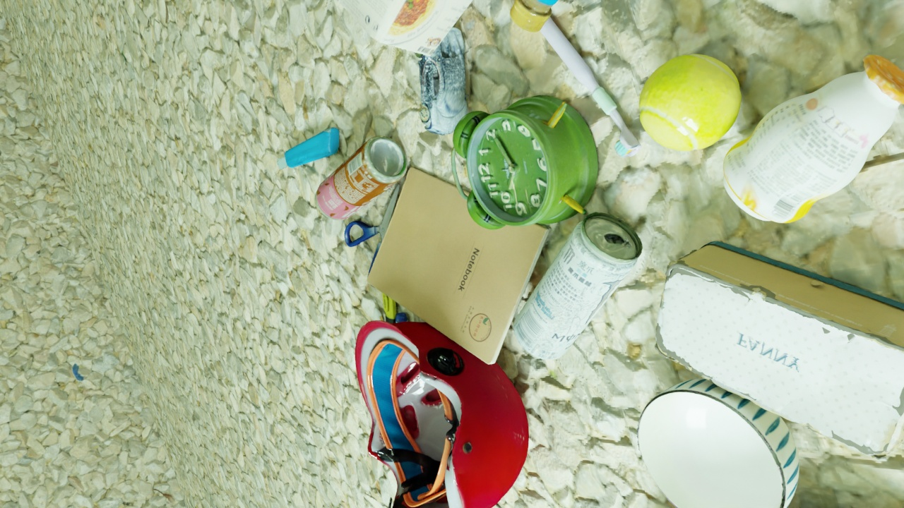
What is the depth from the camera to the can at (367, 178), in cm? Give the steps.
Edge pixels: (318, 208), (401, 146)
Actual size across the view ≈ 12.5 cm
Size in pixels = sqrt((401 - 318)^2 + (208 - 146)^2) = 104 px
Focal length ≈ 650 px
Depth = focal length * actual size / size in pixels = 650 * 12.5 / 104 = 78.1 cm
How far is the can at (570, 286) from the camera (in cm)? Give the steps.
Edge pixels: (621, 220), (530, 356)
Actual size across the view ≈ 14.5 cm
Size in pixels = sqrt((621 - 530)^2 + (356 - 220)^2) = 164 px
Depth = focal length * actual size / size in pixels = 650 * 14.5 / 164 = 57.5 cm
